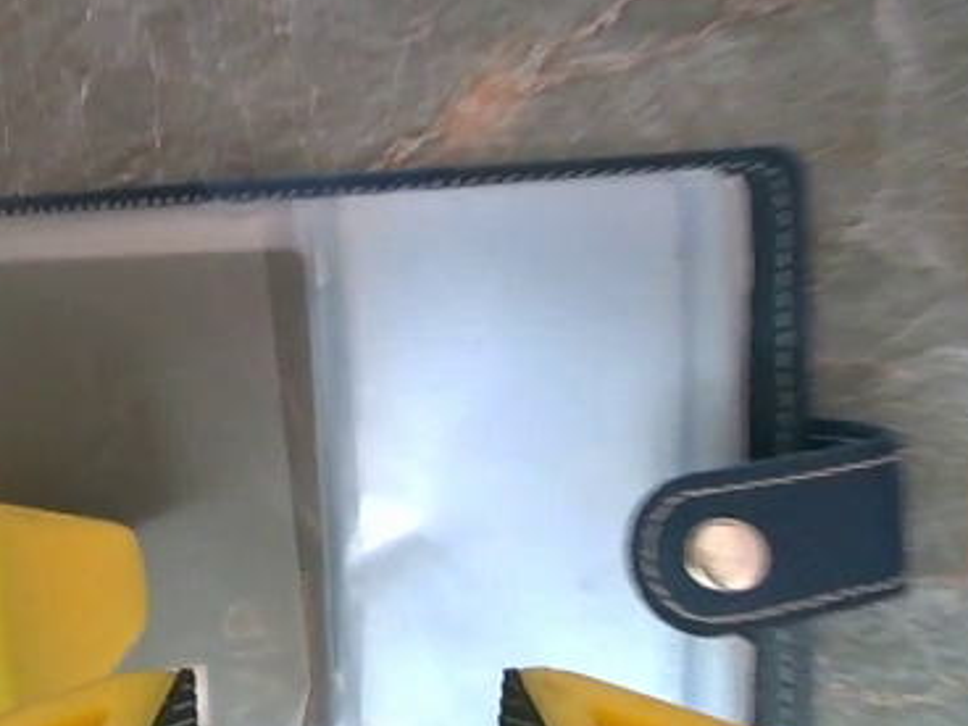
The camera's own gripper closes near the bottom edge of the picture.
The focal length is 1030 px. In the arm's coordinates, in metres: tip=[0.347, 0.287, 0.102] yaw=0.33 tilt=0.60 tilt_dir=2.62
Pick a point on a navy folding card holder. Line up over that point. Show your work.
Navy folding card holder: at (532, 440)
Where the gripper would land: (540, 544)
Error right in the picture ≈ -0.001 m
Error up in the picture ≈ 0.016 m
Picture right, in the arm's axes = (cos(yaw), sin(yaw)) = (cos(0.33), sin(0.33)) = (0.946, 0.324)
Picture up, in the arm's axes = (-sin(yaw), cos(yaw)) = (-0.324, 0.946)
Move = error right · picture right + error up · picture up = -0.001 · (0.946, 0.324) + 0.016 · (-0.324, 0.946) = (-0.006, 0.015) m
Target = tip + move = (0.347, 0.287) + (-0.006, 0.015) = (0.341, 0.302) m
Distance to move = √((-0.006)² + 0.015²) = 0.016 m
Lined up to begin with (within 0.02 m)? 0.016 < 0.02, so yes
